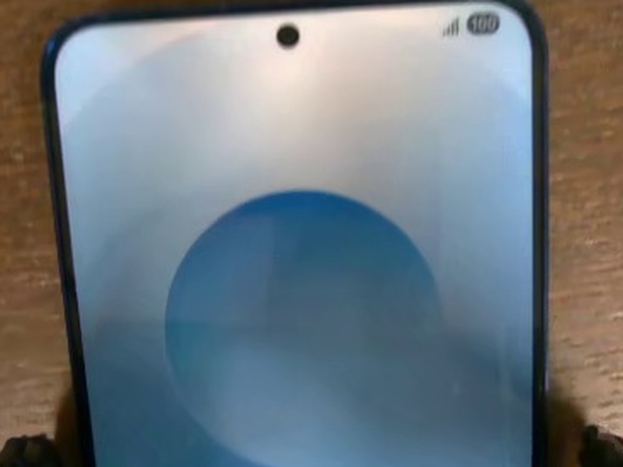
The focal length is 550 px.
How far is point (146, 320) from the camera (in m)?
0.087
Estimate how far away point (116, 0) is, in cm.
9.0
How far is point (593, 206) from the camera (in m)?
0.094
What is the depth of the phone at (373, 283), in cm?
8.7
